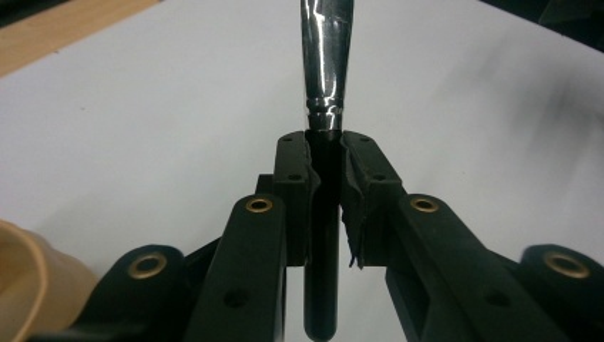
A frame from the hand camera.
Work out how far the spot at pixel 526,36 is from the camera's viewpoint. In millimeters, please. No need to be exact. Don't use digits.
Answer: Three hundred seventy-one millimetres
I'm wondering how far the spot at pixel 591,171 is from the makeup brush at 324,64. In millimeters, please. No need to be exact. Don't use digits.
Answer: Three hundred eight millimetres
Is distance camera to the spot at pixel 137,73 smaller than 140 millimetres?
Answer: No
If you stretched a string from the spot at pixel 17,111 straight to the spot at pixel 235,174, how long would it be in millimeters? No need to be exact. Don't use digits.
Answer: One hundred eighty-five millimetres
